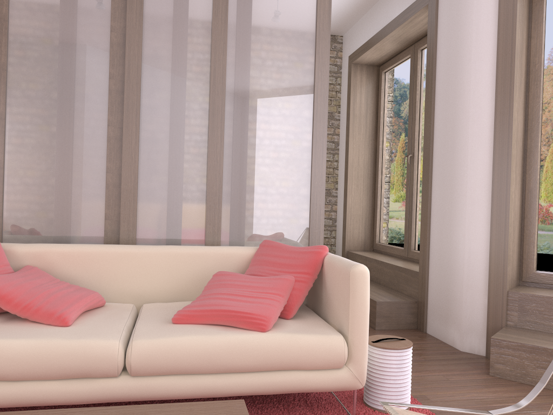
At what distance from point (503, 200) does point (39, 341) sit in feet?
9.59

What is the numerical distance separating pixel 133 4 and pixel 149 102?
24.6 inches

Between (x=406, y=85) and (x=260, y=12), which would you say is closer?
(x=260, y=12)

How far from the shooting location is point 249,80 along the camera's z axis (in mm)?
3158

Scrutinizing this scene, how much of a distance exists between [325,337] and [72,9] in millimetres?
2520

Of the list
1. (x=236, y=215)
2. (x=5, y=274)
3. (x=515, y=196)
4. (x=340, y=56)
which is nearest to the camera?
(x=5, y=274)

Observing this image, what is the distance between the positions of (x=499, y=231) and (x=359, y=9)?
10.6 feet

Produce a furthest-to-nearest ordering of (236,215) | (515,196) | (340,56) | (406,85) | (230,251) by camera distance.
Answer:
(340,56) → (406,85) → (515,196) → (236,215) → (230,251)

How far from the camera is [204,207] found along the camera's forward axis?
316 cm

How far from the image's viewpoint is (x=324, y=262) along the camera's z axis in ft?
8.61

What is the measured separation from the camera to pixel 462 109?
3.56 m

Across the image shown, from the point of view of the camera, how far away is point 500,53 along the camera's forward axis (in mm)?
3317

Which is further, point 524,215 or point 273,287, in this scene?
point 524,215

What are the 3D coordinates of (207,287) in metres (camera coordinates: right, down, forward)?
(-0.37, 0.43, 2.54)

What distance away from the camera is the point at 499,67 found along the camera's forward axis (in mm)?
3322

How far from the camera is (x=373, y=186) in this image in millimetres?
5898

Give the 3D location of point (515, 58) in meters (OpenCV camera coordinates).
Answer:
(1.63, -1.01, 3.26)

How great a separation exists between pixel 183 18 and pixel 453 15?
6.83 ft

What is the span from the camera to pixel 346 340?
227cm

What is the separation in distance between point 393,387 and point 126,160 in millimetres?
2050

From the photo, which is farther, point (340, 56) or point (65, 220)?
point (340, 56)

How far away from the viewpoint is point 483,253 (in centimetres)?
340

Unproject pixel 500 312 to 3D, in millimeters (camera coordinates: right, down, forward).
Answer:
(1540, 723, 3296)
